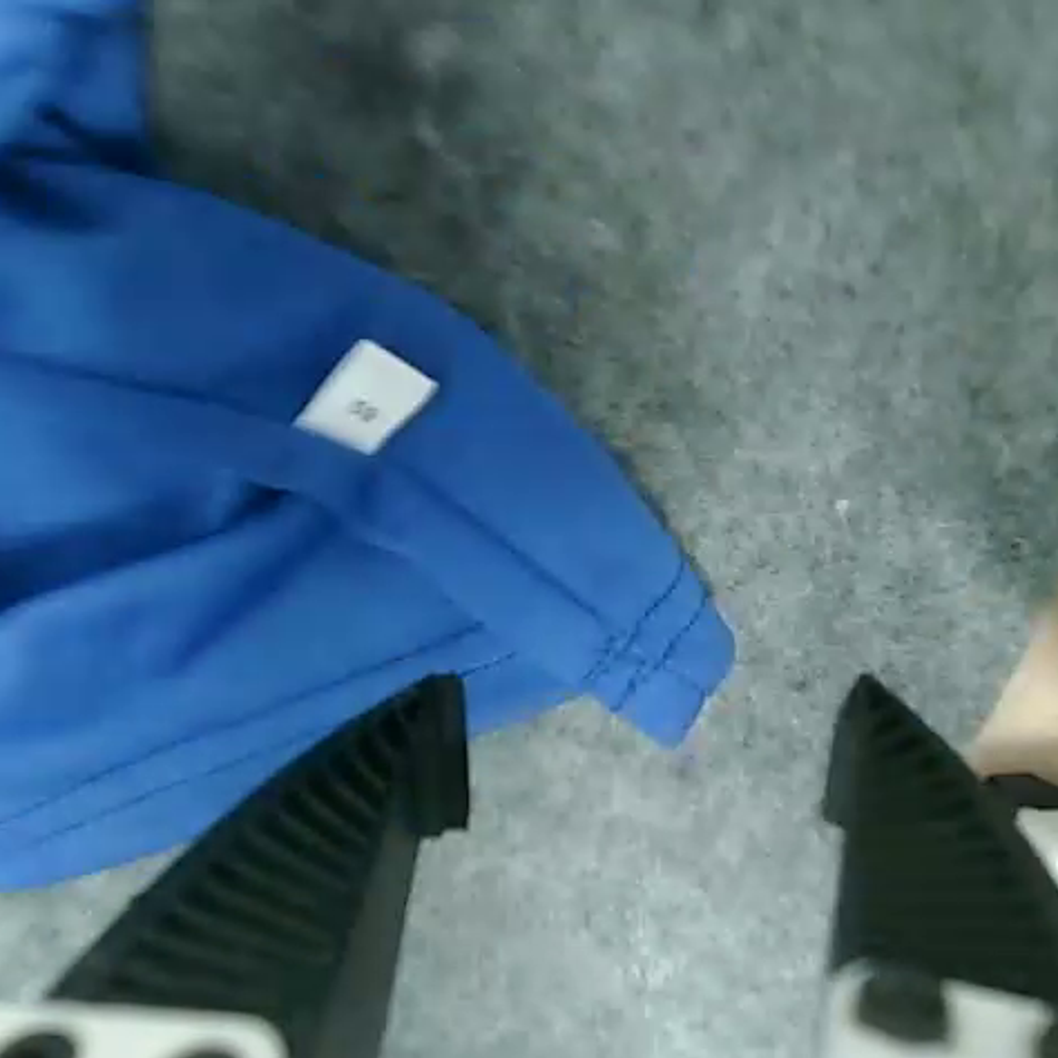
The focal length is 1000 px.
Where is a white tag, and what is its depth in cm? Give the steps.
Location: (367, 407)
Edges: (338, 441), (400, 359)
Apparent size = √((400 - 338)² + (441 - 359)²) = 103 px
True size ≈ 1.7 cm
Distance from the camera = focal length × true size / apparent size = 1000 × 1.7 / 103 = 16.5 cm
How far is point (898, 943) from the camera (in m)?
0.085
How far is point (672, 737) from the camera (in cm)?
17.9
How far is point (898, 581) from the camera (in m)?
0.178
